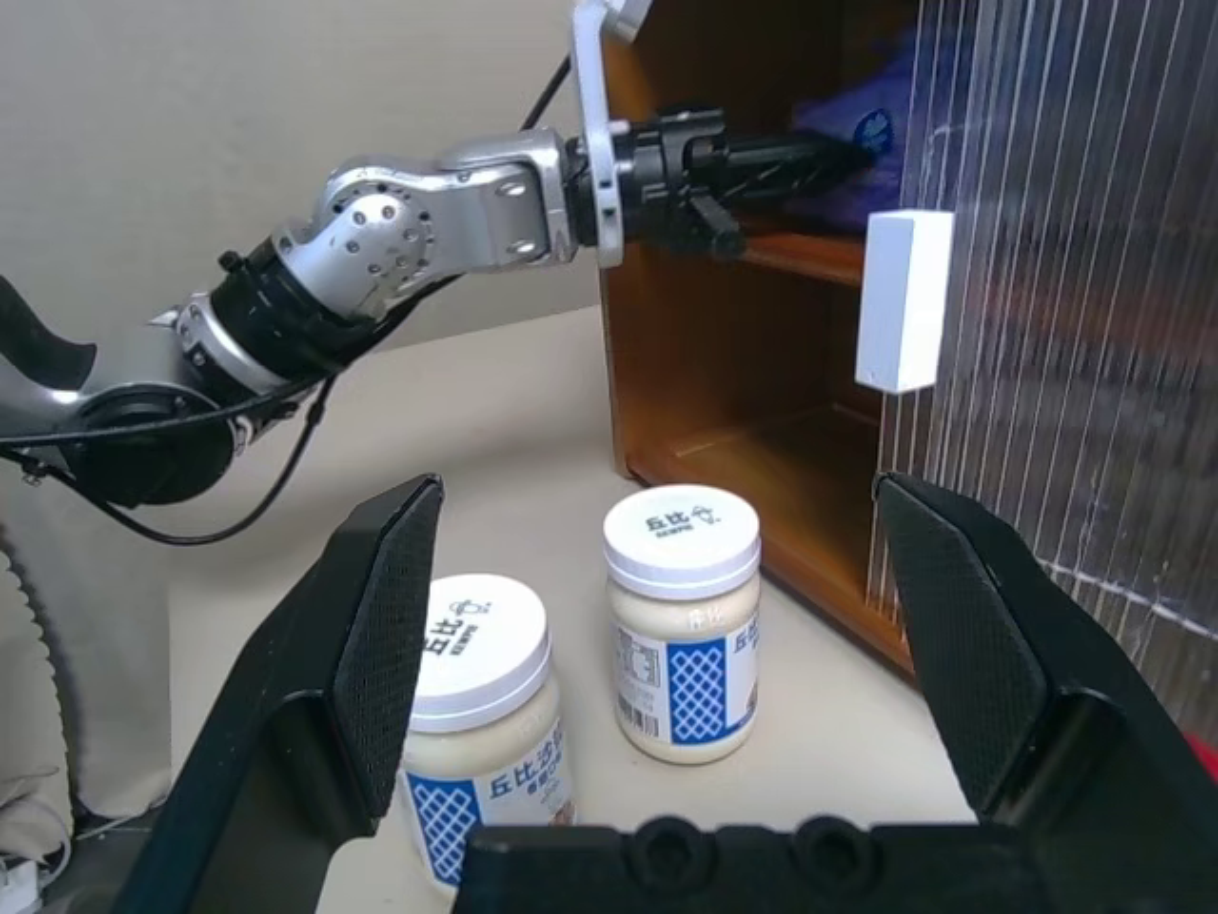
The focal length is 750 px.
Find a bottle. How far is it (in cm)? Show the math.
Location: (682, 543)
Endpoints: (681, 486), (681, 762)
Span in the image = 762 - 486 = 276 px
True span ≈ 10.1 cm
Depth = focal length × true span / span in the image = 750 × 10.1 / 276 = 27.4 cm
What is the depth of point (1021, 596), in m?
0.076
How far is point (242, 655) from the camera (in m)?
0.071
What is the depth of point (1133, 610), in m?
0.219
